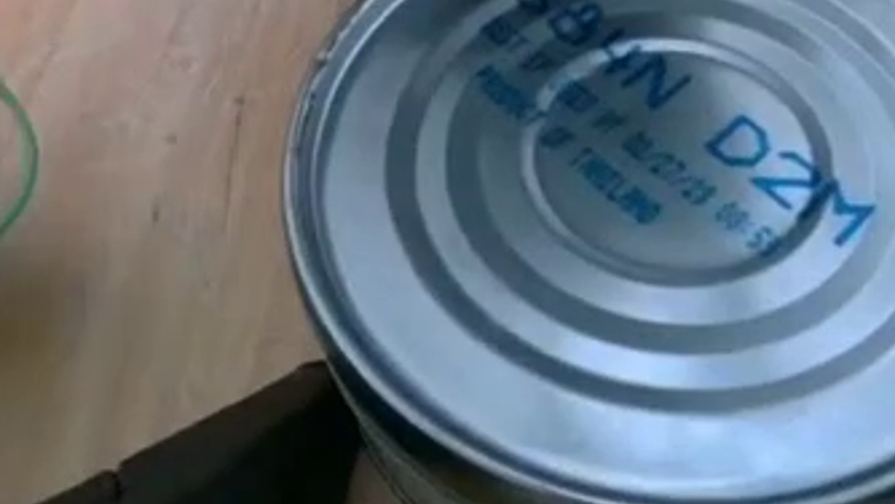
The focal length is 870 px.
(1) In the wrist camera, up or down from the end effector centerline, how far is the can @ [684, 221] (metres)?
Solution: 0.030 up
